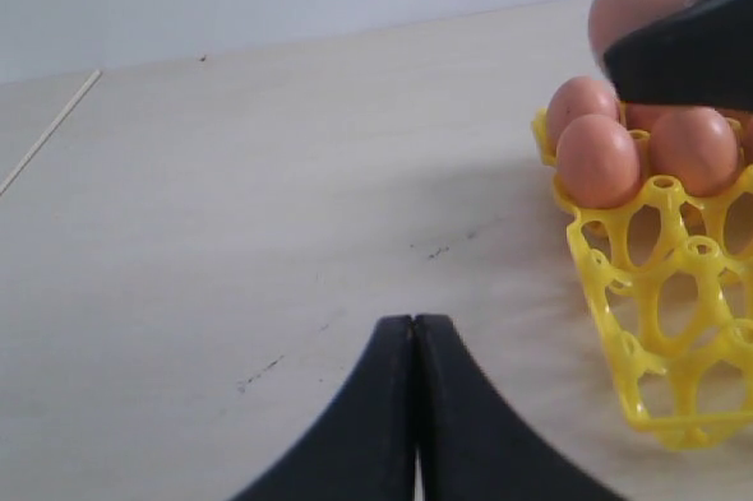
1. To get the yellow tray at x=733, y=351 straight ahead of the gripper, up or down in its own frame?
The gripper should go down.
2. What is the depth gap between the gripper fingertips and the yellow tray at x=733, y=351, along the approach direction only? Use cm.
10.6 cm in the pointing direction.
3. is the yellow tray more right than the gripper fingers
yes
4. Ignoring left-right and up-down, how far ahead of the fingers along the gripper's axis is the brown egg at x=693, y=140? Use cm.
The brown egg at x=693, y=140: 20.3 cm.
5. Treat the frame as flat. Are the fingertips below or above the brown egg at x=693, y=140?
In the frame, the fingertips are below the brown egg at x=693, y=140.
